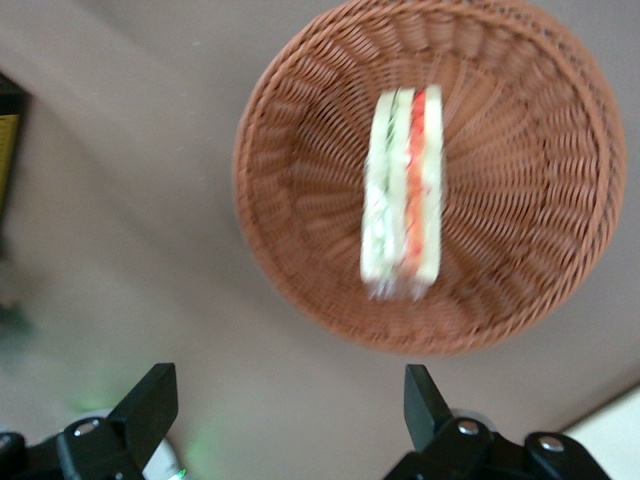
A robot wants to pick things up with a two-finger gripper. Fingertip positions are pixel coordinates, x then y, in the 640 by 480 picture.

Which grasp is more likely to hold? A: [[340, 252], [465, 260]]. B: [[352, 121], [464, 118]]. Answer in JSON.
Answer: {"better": "A", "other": "off_balance"}

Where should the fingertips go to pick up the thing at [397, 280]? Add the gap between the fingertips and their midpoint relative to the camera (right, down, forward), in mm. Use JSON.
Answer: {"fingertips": [[343, 215], [465, 217]], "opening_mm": 81, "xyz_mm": [54, -20, 263]}

